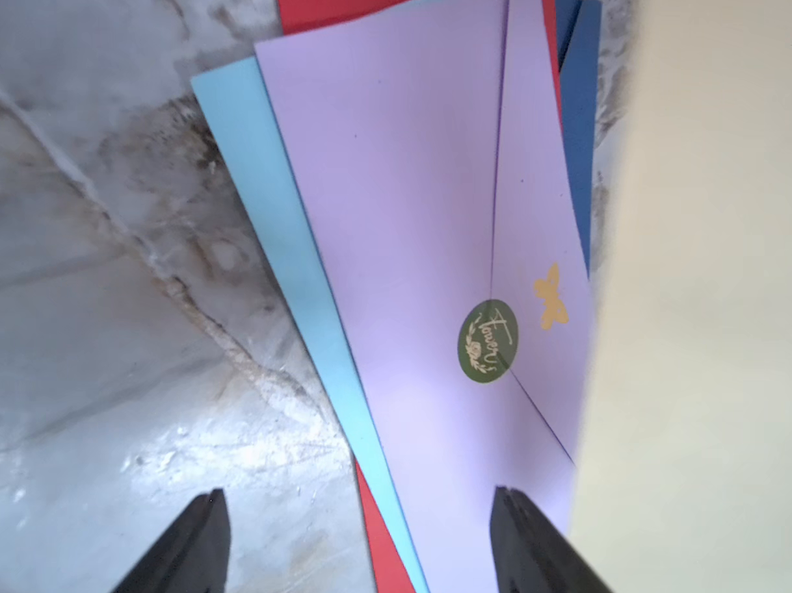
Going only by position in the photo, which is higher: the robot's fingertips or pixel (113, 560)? The robot's fingertips are higher in the photo.
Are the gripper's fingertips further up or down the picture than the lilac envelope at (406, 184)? In the picture, the gripper's fingertips appear further down.
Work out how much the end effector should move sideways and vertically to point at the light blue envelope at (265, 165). It needs 2.8 cm to the left and 5.4 cm up.
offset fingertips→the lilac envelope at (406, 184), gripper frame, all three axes I'd say 1.6 cm to the right, 4.2 cm up and 8.6 cm forward.
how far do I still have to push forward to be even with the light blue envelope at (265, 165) About 6.5 cm along the axis.
